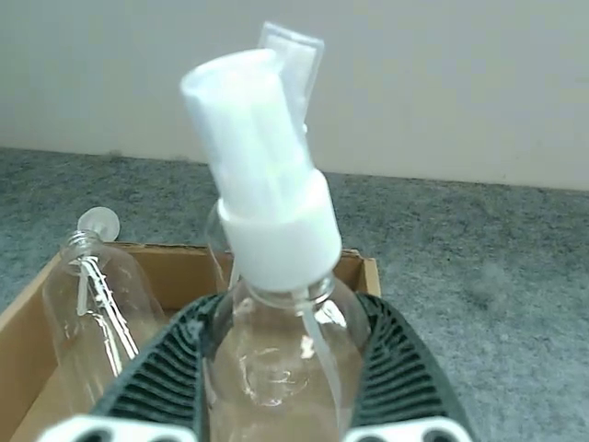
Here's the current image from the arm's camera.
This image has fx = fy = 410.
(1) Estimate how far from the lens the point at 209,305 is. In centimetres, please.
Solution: About 11 centimetres.
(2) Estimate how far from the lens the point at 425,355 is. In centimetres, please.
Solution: About 9 centimetres.
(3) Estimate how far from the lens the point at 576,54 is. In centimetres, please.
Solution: About 29 centimetres.
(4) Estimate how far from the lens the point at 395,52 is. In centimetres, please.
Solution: About 31 centimetres.
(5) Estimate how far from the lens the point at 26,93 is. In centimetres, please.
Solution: About 37 centimetres.
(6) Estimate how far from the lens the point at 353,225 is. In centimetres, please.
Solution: About 29 centimetres.
